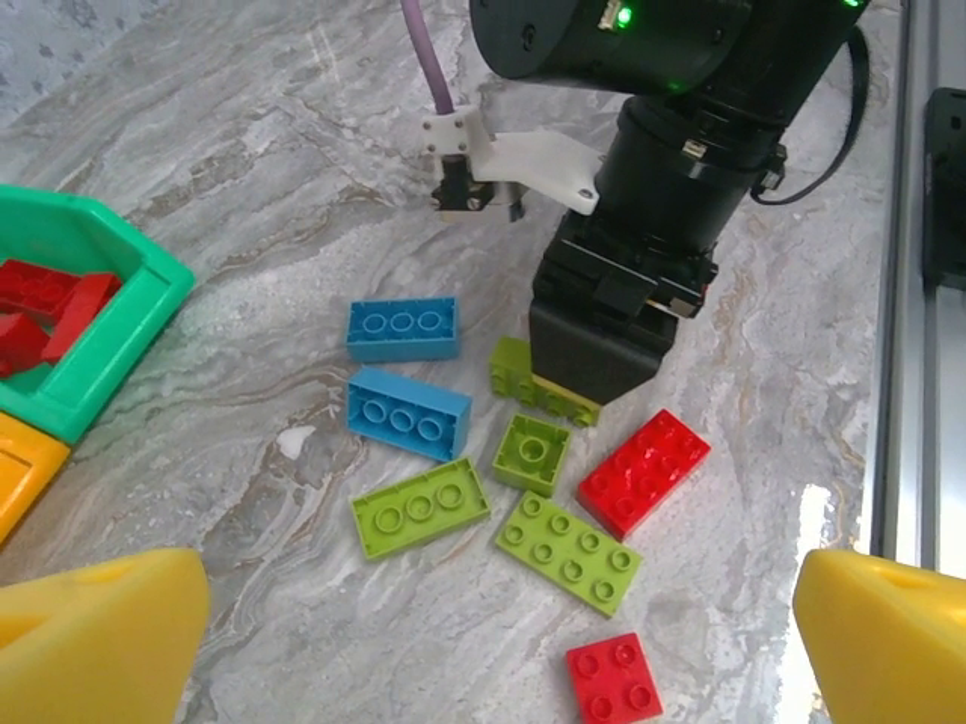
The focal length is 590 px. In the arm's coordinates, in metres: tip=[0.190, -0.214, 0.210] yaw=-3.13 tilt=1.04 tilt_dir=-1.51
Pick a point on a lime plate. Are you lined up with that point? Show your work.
Lime plate: at (569, 554)
Spot straight below the gripper: (538, 697)
Offset right in the picture ≈ 0.018 m
Offset up in the picture ≈ 0.059 m
Picture right, in the arm's axes = (cos(yaw), sin(yaw)) = (cos(-3.13), sin(-3.13)) = (-1.000, -0.012)
Picture up, in the arm's axes = (-sin(yaw), cos(yaw)) = (0.012, -1.000)
Move = offset right × picture right + offset up × picture up = 0.018 × (-1.000, -0.012) + 0.059 × (0.012, -1.000) = (-0.017, -0.059) m
Goal = tip + move = (0.190, -0.214) + (-0.017, -0.059) = (0.173, -0.273) m
Distance to move = √((-0.017)² + (-0.059)²) = 0.061 m
Lined up (within 0.02 m)? 0.061 ≥ 0.02, so no
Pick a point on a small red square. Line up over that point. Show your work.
Small red square: at (613, 676)
Spot straight below the gripper: (538, 697)
Offset right in the picture ≈ 0.032 m
Offset up in the picture ≈ 0.006 m
Picture right, in the arm's axes = (cos(yaw), sin(yaw)) = (cos(-3.13), sin(-3.13)) = (-1.000, -0.012)
Picture up, in the arm's axes = (-sin(yaw), cos(yaw)) = (0.012, -1.000)
Move = offset right × picture right + offset up × picture up = 0.032 × (-1.000, -0.012) + 0.006 × (0.012, -1.000) = (-0.032, -0.006) m
Goal = tip + move = (0.190, -0.214) + (-0.032, -0.006) = (0.158, -0.220) m
Distance to move = √((-0.032)² + (-0.006)²) = 0.033 m
Already lined up (within 0.02 m)? 0.033 ≥ 0.02, so no
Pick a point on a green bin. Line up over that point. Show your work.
Green bin: at (92, 362)
Spot straight below the gripper: (538, 697)
Offset right in the picture ≈ -0.232 m
Offset up in the picture ≈ 0.155 m
Picture right, in the arm's axes = (cos(yaw), sin(yaw)) = (cos(-3.13), sin(-3.13)) = (-1.000, -0.012)
Picture up, in the arm's axes = (-sin(yaw), cos(yaw)) = (0.012, -1.000)
Move = offset right × picture right + offset up × picture up = -0.232 × (-1.000, -0.012) + 0.155 × (0.012, -1.000) = (0.234, -0.152) m
Goal = tip + move = (0.190, -0.214) + (0.234, -0.152) = (0.424, -0.366) m
Distance to move = √(0.234² + (-0.152)²) = 0.279 m
Already lined up (within 0.02 m)? 0.279 ≥ 0.02, so no
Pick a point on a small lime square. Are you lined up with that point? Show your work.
Small lime square: at (532, 453)
Spot straight below the gripper: (538, 697)
Offset right in the picture ≈ 0.002 m
Offset up in the picture ≈ 0.108 m
Picture right, in the arm's axes = (cos(yaw), sin(yaw)) = (cos(-3.13), sin(-3.13)) = (-1.000, -0.012)
Picture up, in the arm's axes = (-sin(yaw), cos(yaw)) = (0.012, -1.000)
Move = offset right × picture right + offset up × picture up = 0.002 × (-1.000, -0.012) + 0.108 × (0.012, -1.000) = (-0.001, -0.108) m
Goal = tip + move = (0.190, -0.214) + (-0.001, -0.108) = (0.189, -0.322) m
Distance to move = √((-0.001)² + (-0.108)²) = 0.108 m
Lined up (within 0.02 m)? 0.108 ≥ 0.02, so no
